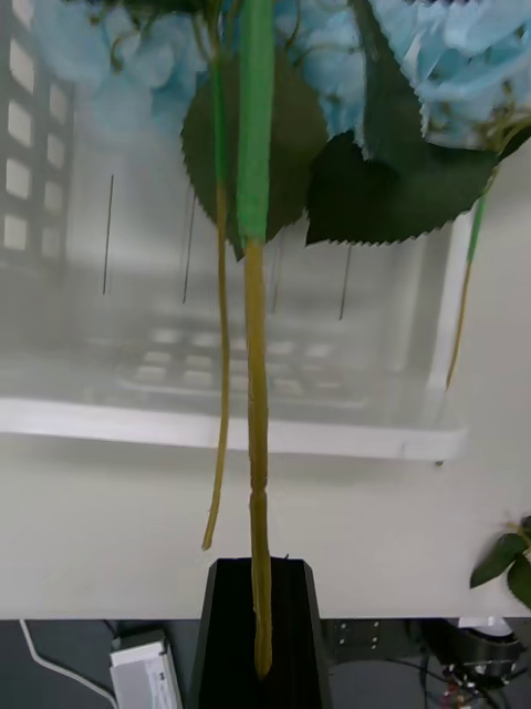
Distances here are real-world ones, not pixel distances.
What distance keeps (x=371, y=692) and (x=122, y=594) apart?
45.01 inches

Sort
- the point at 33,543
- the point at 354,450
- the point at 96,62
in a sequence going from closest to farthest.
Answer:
the point at 354,450 → the point at 96,62 → the point at 33,543

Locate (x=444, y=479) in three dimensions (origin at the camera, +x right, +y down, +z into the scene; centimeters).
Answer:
(14.4, 9.9, 34.2)

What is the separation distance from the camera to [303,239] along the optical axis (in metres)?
0.291

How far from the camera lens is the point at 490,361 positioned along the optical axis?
0.335m

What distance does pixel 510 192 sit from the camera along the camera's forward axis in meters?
0.319

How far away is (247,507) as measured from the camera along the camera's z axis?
322 millimetres

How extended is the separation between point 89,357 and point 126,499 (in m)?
0.116

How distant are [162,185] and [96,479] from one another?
20.5 centimetres

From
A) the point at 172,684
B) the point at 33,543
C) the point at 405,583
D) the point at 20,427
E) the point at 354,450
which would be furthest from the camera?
the point at 172,684

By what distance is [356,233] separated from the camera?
0.227 meters

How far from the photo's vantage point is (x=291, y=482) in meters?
0.325

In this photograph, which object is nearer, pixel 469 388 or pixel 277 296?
pixel 277 296

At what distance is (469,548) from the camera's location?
0.354 metres

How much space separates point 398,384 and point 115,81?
25.5cm

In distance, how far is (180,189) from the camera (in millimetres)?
277

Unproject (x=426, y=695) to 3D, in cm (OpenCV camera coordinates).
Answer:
(43.6, 90.9, 114.4)

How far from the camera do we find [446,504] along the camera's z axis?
0.346m

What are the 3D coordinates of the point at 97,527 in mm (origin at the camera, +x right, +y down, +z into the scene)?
(-118, 124, 309)

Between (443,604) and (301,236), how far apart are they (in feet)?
1.050

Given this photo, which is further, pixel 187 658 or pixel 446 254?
pixel 187 658

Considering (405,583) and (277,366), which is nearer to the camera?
(277,366)

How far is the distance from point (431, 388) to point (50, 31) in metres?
0.298
